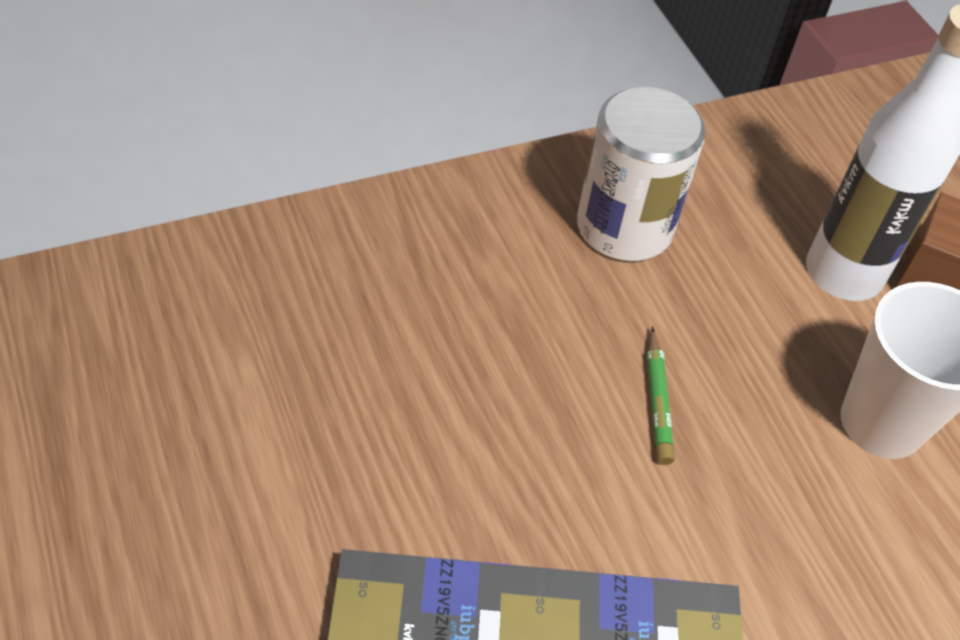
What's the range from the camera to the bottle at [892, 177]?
About 74.1 cm
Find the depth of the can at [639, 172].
About 76.7 cm
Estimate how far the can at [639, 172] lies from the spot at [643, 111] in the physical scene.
About 4.6 cm
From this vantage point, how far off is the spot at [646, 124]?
About 77.4 cm
